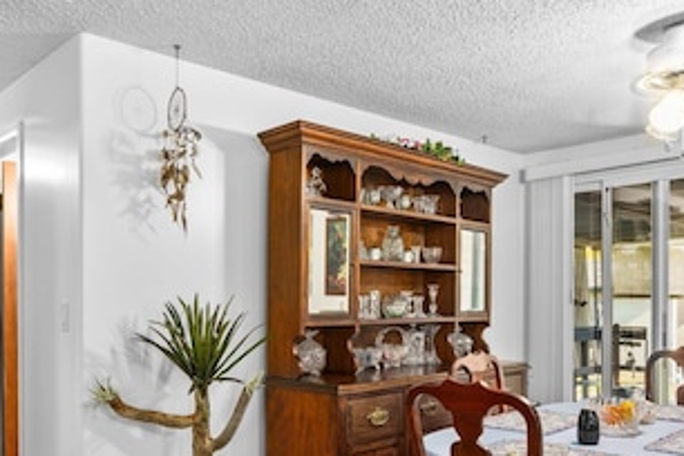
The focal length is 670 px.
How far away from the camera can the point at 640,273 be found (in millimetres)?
4346

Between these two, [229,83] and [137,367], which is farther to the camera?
[229,83]

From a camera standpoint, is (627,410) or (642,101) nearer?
(627,410)

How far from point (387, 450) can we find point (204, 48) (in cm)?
192

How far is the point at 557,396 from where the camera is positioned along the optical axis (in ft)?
14.8

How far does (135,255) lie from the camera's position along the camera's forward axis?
283 cm

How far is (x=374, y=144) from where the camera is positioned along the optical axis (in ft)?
10.9

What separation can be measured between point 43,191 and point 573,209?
337 cm

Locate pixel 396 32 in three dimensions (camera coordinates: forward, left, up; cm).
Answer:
(281, -22, 76)

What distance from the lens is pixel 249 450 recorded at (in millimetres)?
3096

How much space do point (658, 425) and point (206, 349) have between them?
1.86 metres

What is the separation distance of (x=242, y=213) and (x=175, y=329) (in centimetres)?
69

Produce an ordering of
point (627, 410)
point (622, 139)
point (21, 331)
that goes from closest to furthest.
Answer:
point (627, 410)
point (21, 331)
point (622, 139)

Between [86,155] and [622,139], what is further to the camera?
[622,139]

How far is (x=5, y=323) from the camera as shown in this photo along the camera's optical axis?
12.3ft

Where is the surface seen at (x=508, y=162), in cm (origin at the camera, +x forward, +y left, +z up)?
(491, -120, 45)

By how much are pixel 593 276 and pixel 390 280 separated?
1605 millimetres

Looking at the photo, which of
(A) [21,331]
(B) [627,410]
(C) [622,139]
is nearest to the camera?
(B) [627,410]

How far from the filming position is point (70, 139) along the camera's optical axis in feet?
9.26

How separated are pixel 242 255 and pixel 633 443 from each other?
186 cm

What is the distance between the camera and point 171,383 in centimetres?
287

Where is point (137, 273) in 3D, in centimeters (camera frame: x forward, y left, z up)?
(282, 85, -20)

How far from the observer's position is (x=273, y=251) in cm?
322
